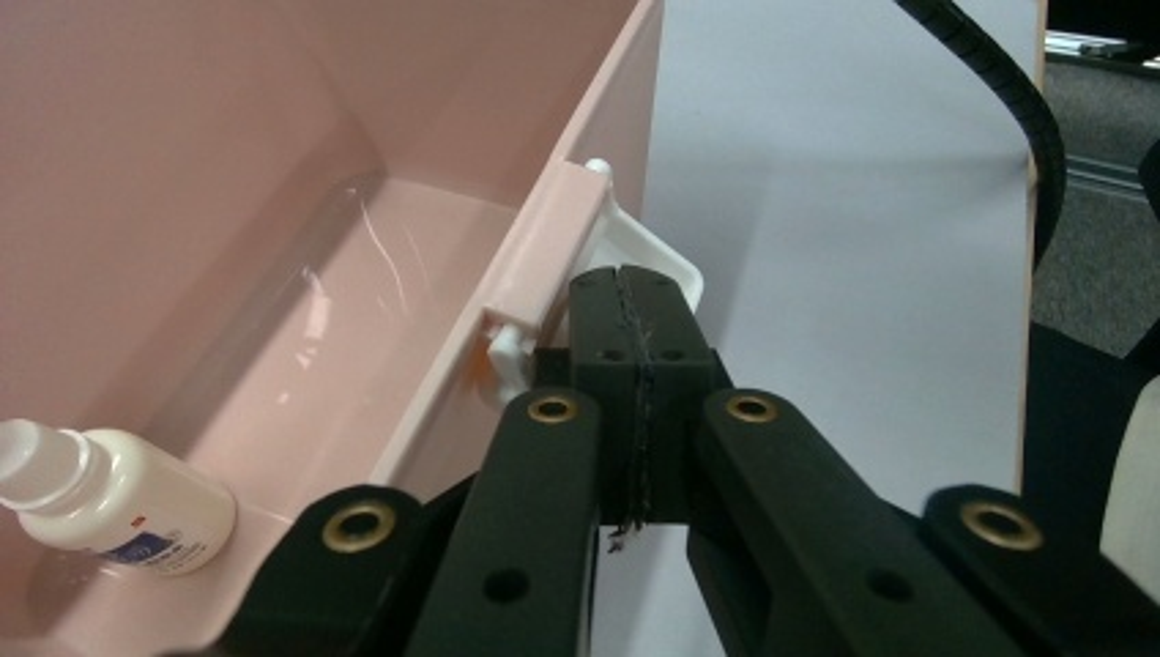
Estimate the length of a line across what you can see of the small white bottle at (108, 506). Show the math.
Physical size: about 3.2 cm
Edges: (95, 553), (129, 432)
Size in pixels = sqrt((129 - 95)^2 + (553 - 432)^2) = 126 px
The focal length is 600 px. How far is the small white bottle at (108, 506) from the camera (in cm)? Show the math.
Distance from the camera = focal length * physical size / size in pixels = 600 * 3.2 / 126 = 15.2 cm
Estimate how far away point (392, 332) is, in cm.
23.4
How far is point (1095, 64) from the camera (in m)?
1.167
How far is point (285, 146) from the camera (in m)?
0.242
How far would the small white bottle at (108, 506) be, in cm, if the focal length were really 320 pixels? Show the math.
Distance from the camera = focal length * physical size / size in pixels = 320 * 3.2 / 126 = 8.1 cm
